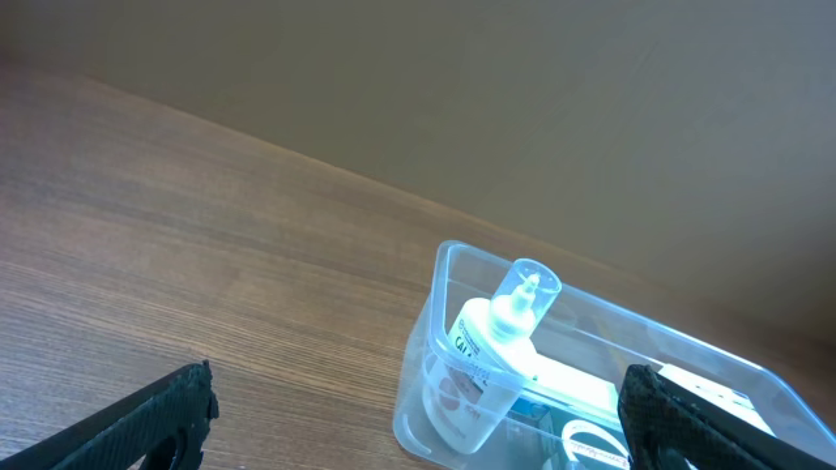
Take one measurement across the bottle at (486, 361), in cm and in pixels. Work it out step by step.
Physical size ≈ 12.1 cm
Edge pixels: (443, 437), (541, 265)
Size in pixels = √((541 - 443)² + (437 - 265)²) = 198 px
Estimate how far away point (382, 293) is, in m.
0.407
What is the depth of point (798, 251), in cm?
71.0
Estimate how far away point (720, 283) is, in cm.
74.3
